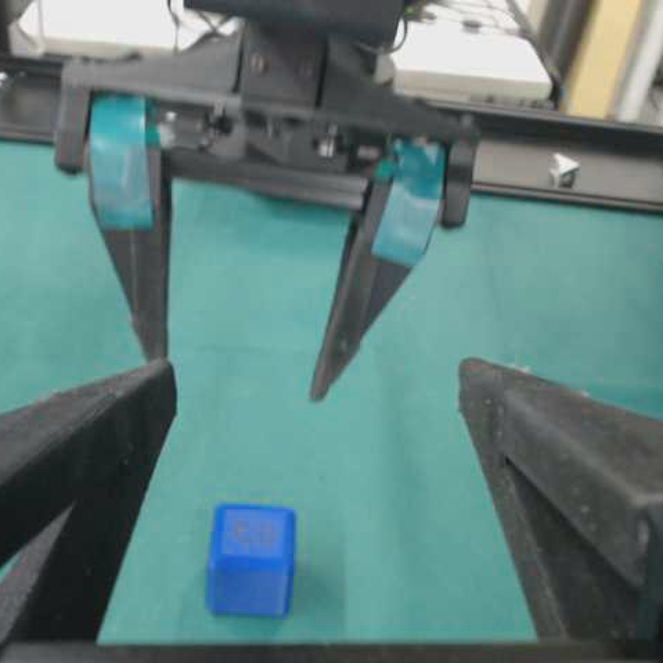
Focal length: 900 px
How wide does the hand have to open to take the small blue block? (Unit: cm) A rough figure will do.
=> about 4 centimeters
